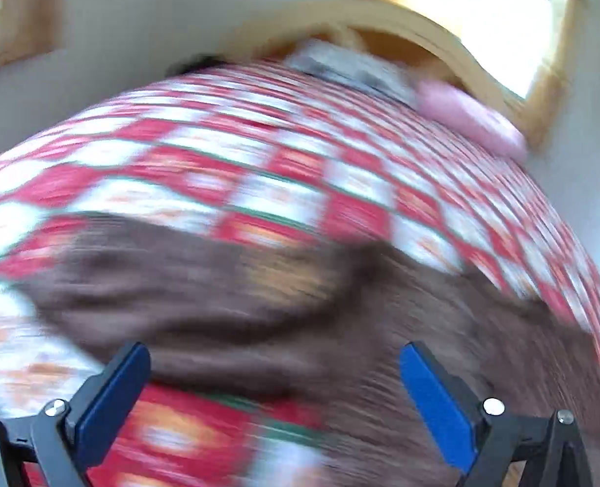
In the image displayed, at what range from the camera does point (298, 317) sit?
0.671 ft

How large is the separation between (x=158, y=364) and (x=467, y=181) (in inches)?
28.37

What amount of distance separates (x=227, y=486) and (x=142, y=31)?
1.91 meters

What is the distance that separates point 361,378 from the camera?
181 mm

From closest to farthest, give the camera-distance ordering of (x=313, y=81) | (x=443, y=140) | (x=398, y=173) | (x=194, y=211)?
(x=194, y=211) → (x=398, y=173) → (x=443, y=140) → (x=313, y=81)

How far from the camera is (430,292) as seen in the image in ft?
0.88

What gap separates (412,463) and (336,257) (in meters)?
0.17

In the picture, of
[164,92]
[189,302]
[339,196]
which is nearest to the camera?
[189,302]

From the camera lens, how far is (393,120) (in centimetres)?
89.1

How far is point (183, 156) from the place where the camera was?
37.5 cm

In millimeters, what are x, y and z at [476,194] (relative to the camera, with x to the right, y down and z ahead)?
(395, -111, 582)

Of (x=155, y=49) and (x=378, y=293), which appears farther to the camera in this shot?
(x=155, y=49)

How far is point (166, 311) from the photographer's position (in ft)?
0.60

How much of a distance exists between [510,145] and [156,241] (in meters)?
1.53

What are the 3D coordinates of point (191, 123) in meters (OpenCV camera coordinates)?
(-0.183, -0.210, 0.467)

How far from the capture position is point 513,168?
1.11 meters

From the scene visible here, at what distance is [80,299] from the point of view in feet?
0.55

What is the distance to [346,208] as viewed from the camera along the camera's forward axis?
1.199ft

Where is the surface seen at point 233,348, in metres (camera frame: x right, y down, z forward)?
(-0.041, 0.067, 0.178)

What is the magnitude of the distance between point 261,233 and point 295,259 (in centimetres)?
6.5

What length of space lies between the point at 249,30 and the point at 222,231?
66.25 inches

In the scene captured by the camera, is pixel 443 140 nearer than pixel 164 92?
No

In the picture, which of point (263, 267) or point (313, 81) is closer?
point (263, 267)
